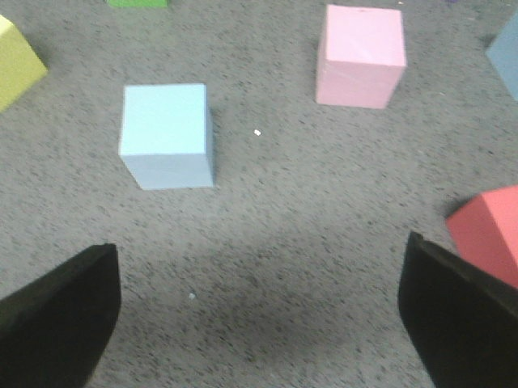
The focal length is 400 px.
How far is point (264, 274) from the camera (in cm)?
30.2
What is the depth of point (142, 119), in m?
0.289
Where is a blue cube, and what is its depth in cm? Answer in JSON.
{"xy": [166, 153], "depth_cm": 27.8}
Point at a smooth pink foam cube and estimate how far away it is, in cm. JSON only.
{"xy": [362, 58], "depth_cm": 31.5}
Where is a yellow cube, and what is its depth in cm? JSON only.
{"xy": [22, 69], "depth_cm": 35.6}
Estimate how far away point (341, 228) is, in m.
0.318
